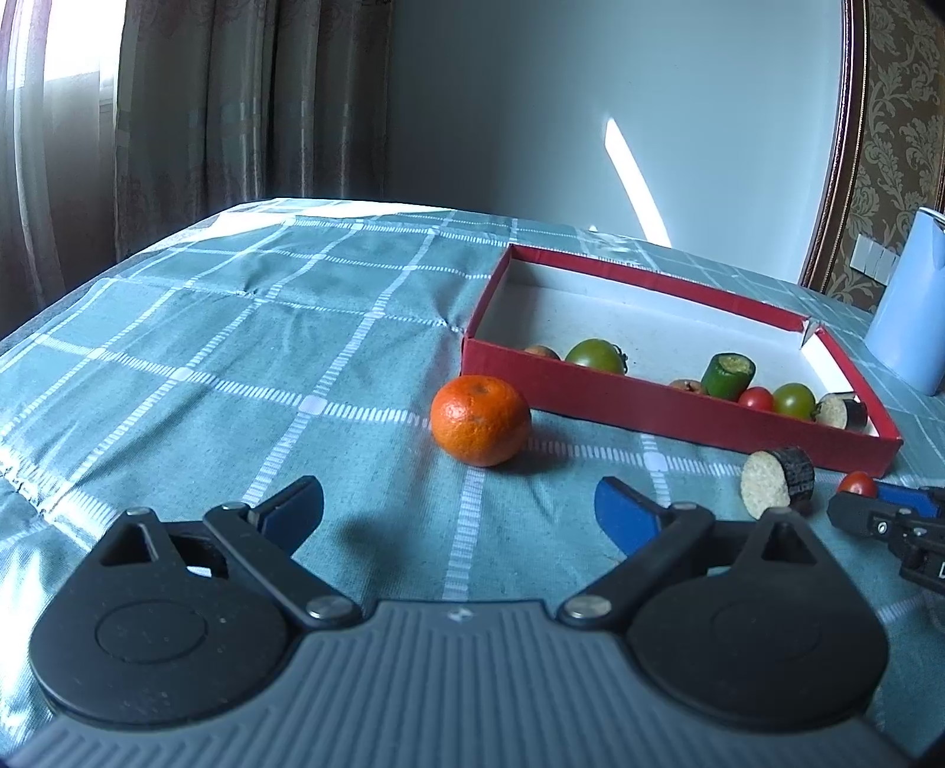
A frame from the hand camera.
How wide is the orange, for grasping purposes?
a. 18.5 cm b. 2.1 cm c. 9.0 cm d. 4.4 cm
d.
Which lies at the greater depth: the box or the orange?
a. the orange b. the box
b.
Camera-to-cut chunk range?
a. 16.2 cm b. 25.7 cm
a.
